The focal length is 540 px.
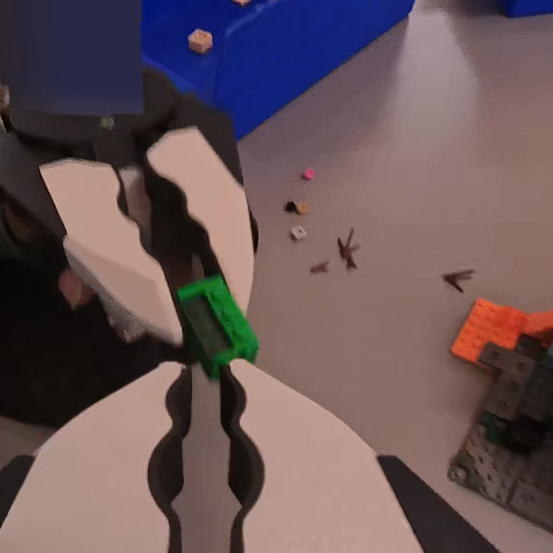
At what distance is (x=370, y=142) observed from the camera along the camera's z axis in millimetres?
496

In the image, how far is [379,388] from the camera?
34.0 cm

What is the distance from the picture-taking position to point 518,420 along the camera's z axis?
0.31 metres

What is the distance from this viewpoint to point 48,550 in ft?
0.22

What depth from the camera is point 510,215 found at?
1.465 feet

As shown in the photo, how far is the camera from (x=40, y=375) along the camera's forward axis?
309mm

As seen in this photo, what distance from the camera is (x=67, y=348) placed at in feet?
1.06
